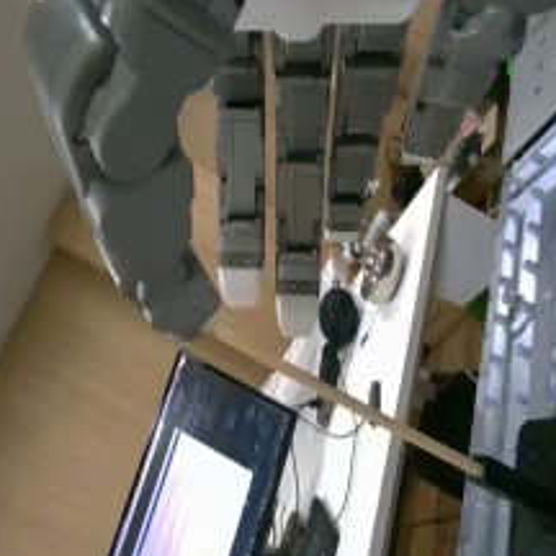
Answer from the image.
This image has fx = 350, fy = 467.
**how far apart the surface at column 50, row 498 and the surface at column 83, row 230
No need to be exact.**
About 1.4 meters

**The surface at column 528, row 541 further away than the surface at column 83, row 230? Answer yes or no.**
No

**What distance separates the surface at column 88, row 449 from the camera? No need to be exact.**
About 2.4 meters

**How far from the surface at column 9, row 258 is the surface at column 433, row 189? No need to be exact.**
About 2.6 meters

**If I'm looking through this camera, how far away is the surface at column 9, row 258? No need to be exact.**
About 2.3 meters

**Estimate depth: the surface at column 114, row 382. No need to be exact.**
About 2.5 meters

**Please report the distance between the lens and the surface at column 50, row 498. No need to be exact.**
About 2.3 meters

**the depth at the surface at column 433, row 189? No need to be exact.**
About 0.7 meters

